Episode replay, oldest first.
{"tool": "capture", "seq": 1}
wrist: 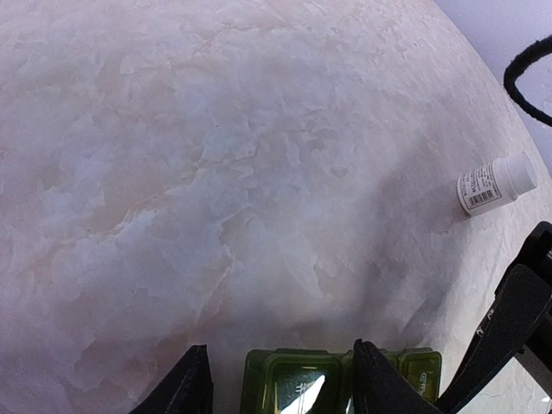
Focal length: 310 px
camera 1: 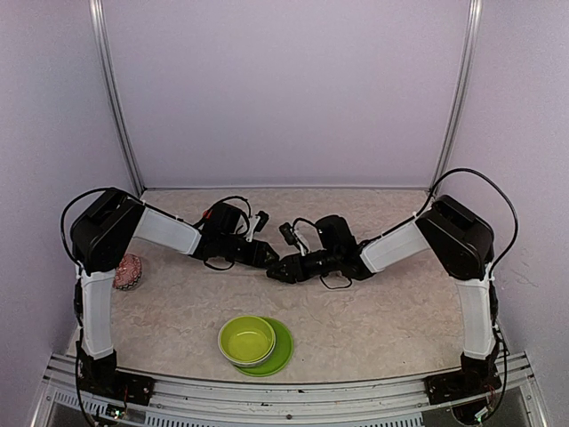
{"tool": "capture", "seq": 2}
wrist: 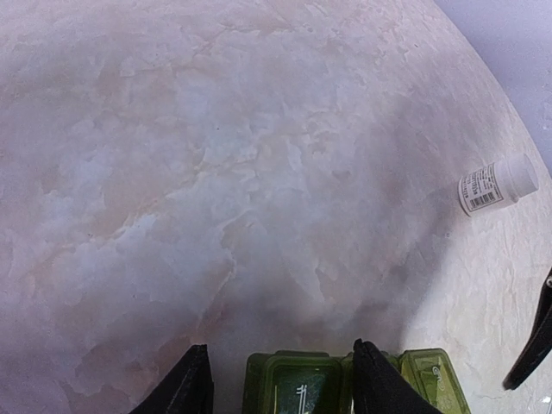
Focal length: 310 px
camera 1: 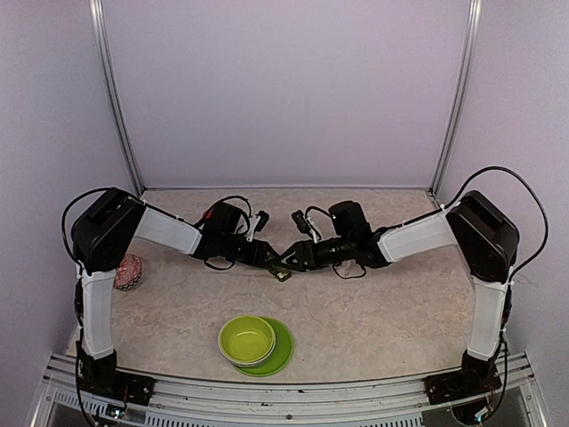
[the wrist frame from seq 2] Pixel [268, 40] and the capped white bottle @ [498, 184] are 18cm apart.
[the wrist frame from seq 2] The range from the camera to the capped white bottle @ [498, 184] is 17cm.
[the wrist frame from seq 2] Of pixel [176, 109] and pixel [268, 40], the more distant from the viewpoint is pixel [268, 40].
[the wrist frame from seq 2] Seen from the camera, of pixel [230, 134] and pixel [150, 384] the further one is pixel [230, 134].
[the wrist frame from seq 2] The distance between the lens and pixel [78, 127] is 10cm.
